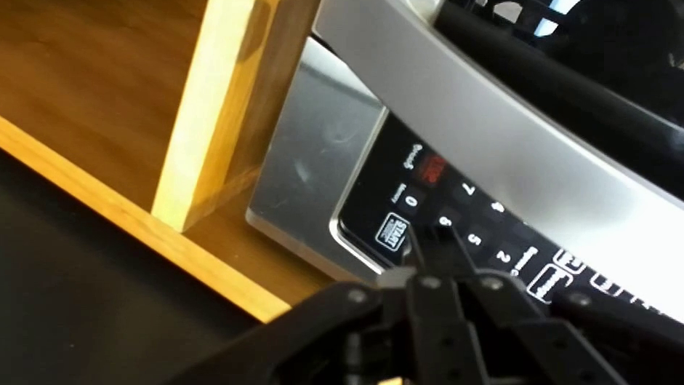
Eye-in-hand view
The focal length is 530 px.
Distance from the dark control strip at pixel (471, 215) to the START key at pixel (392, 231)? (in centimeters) 3.7 centimeters
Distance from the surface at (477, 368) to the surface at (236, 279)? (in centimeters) 18.7 centimeters
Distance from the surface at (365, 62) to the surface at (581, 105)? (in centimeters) 8.1 centimeters
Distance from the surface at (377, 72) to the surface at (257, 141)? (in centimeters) 12.4 centimeters
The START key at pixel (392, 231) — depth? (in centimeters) 24.1 centimeters
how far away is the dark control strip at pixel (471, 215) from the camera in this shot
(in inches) 8.8 inches
